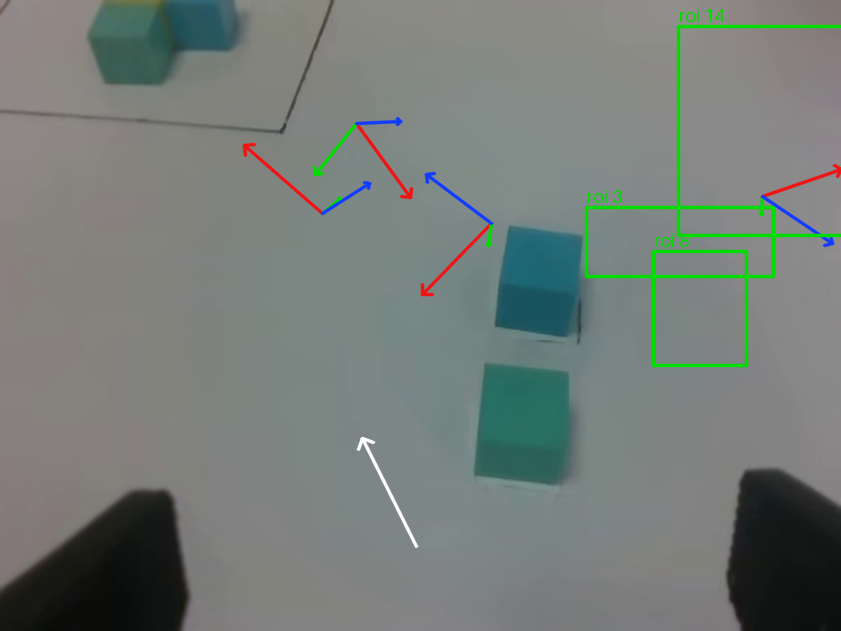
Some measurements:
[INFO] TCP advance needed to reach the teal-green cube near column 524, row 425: 8 inches
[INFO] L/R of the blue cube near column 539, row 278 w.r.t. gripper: right
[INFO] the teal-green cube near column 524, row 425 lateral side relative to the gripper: right
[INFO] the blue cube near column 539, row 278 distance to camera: 16 inches
